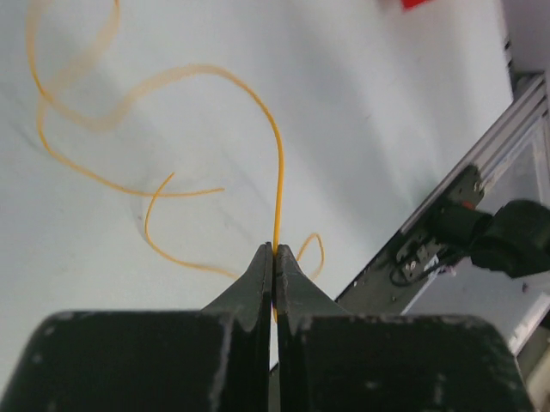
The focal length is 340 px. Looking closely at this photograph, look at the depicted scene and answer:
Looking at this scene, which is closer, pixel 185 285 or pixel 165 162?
pixel 165 162

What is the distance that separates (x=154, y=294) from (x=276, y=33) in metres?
0.270

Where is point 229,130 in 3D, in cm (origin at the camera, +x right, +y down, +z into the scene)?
(-4.5, -7.3, 31.3)

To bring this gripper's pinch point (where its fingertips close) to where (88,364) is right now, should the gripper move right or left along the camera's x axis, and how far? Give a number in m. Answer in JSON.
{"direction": "left", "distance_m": 0.016}

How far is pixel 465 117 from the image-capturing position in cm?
48.3

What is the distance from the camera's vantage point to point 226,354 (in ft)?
0.116

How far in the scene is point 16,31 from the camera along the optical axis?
0.730 ft

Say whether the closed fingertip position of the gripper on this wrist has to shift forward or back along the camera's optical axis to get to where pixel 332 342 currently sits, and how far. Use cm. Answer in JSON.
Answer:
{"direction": "back", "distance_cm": 11.7}

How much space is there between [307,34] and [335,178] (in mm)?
155

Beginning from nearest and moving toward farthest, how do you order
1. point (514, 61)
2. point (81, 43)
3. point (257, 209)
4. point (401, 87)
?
point (81, 43) → point (257, 209) → point (401, 87) → point (514, 61)

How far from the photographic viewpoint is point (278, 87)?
0.327 meters

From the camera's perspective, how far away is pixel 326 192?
1.275 ft

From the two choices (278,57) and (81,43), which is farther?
(278,57)

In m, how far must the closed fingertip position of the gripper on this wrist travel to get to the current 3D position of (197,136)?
0.184

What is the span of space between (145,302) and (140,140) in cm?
14.9

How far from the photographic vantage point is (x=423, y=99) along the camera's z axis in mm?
432

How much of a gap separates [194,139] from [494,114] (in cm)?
47.5

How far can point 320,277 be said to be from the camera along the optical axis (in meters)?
0.417

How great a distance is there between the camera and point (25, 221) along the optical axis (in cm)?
25.0

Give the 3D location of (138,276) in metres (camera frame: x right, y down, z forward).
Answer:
(-0.126, 0.062, 0.303)

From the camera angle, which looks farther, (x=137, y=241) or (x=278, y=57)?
(x=278, y=57)

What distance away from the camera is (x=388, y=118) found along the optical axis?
16.14 inches

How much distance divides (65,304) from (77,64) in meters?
0.191

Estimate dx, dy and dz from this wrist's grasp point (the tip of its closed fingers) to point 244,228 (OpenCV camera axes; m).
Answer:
(-0.033, 0.003, 0.196)

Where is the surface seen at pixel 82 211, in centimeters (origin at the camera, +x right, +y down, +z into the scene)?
(-15.6, 0.2, 26.7)

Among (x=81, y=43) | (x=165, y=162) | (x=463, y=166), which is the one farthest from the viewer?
(x=463, y=166)

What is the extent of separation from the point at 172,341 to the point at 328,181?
0.363 metres
